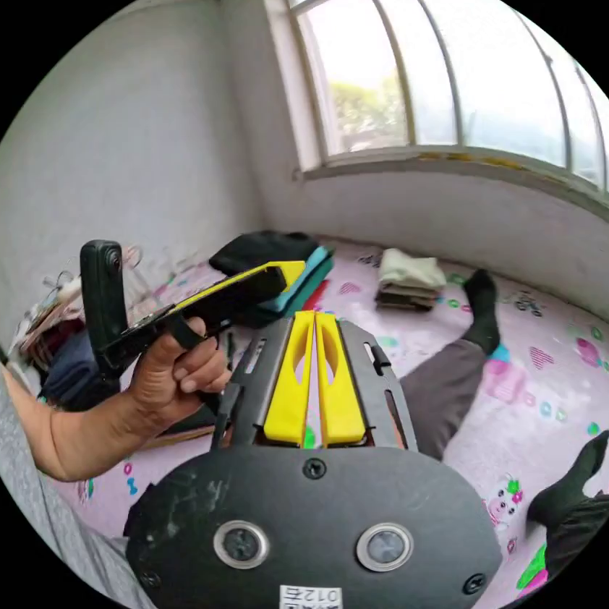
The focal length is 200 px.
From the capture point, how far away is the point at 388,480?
38 millimetres

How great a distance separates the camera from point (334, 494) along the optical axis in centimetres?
3.7

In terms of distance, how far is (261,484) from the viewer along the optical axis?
39 mm

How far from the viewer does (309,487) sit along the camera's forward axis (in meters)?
0.04

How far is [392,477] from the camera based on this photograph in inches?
1.53
